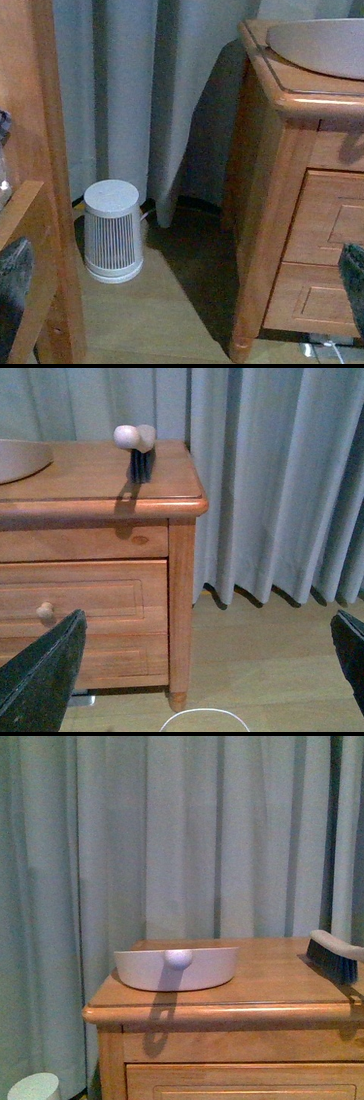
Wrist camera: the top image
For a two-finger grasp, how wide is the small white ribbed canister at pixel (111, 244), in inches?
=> around 4.9 inches
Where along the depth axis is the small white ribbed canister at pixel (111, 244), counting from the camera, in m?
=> around 0.816 meters
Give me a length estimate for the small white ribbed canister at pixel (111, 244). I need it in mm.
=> around 224 millimeters
